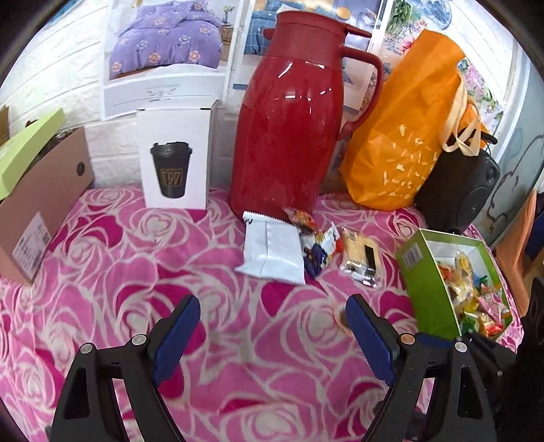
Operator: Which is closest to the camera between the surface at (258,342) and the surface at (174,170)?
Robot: surface at (258,342)
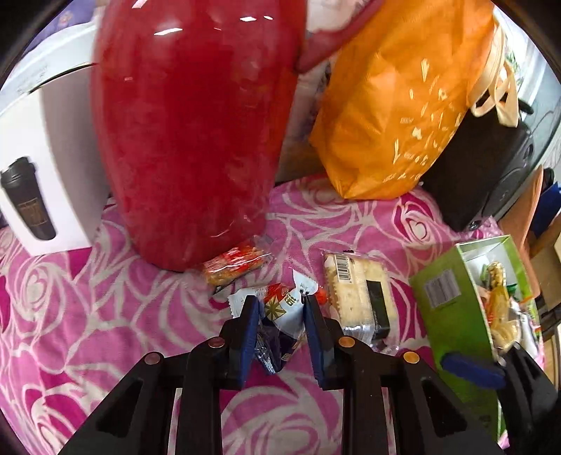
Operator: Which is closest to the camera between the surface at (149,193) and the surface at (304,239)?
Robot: surface at (149,193)
